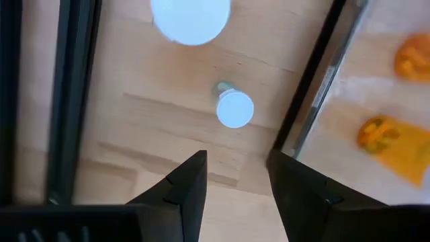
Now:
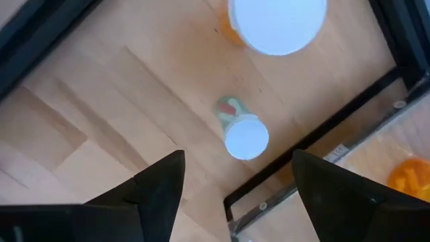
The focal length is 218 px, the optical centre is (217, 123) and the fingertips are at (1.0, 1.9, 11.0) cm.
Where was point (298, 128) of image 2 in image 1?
[293, 72]
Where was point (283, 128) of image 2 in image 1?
[279, 81]
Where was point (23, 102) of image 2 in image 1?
[87, 169]
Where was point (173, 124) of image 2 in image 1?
[191, 128]
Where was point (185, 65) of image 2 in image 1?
[172, 81]
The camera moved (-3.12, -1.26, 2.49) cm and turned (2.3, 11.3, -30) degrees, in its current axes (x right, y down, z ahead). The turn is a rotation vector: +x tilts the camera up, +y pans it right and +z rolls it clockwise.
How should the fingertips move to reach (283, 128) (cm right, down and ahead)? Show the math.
Same point in image 1: (279, 81)
Lens distortion: small
With the camera's turn undone = (279, 81) rotated by (-2.3, -11.3, 30) degrees = (246, 115)
Shift in x = 246 − 283 = -37 px
Pixels from centre = 246 − 217 = 29 px
Depth = (focal length × move right − pixels from centre × move ahead) / shift = (218 × (-3.12) − 29 × 2.49) / (-37) = (-680.16 − 72.21) / (-37) = -752.37 / (-37) = 20.3 cm
Right of the camera = (x − centre x) × depth / focal length = (283 − 217) × 20.3 / 218 = 6.1 cm
Down from the camera = (y − centre y) × depth / focal length = (128 − 123) × 20.3 / 218 = 0.5 cm
From the fingertips = (right, down, depth) − fingertips = (6.1, 0.5, 20.3) − (1.0, 1.9, 11.0) = (5.1, -1.4, 9.3) cm
Would the fingertips close on that exact spot? no
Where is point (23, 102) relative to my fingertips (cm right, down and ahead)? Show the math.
Same point in image 1: (87, 169)
Lens distortion: small, but the point shifts too little to triangulate reliably
Estimated depth ≈ 16.3 cm
Right of the camera = (x − centre x) × depth / focal length = (23 − 217) × 16.3 / 218 = -14.5 cm
Down from the camera = (y − centre y) × depth / focal length = (102 − 123) × 16.3 / 218 = -1.6 cm
From the fingertips = (right, down, depth) − fingertips = (-14.5, -1.6, 16.3) − (1.0, 1.9, 11.0) = (-15.5, -3.5, 5.3) cm
Would the fingertips close on that exact spot? no
